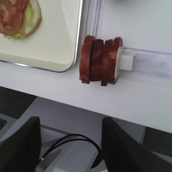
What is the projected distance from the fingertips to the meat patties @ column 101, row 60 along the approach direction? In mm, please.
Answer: 118
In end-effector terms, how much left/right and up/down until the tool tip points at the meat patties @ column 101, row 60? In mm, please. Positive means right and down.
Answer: (38, -17)
